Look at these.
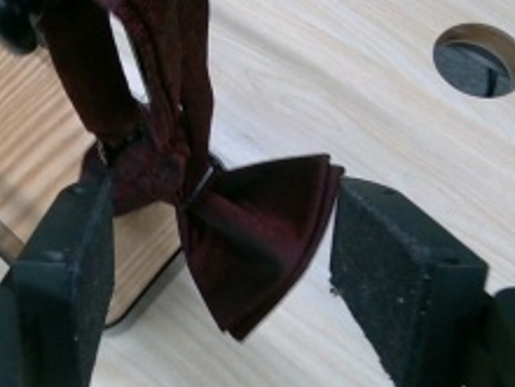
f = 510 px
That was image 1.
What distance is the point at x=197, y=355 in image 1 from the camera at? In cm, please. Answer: 23.2
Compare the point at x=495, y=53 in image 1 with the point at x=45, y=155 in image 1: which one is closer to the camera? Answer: point at x=45, y=155 in image 1
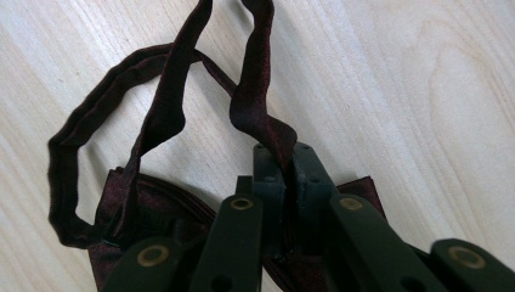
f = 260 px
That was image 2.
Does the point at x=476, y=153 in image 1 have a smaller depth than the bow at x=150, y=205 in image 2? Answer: No.
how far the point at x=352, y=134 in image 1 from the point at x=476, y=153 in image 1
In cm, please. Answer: 6.2
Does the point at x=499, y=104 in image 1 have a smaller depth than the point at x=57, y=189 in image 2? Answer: No.
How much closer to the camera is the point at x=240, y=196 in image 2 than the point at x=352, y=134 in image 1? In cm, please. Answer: 20.3
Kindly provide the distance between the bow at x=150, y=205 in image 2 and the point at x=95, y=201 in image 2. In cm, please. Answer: 4.1
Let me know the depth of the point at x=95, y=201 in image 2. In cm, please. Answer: 11.8
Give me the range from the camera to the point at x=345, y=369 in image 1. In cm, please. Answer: 23.5
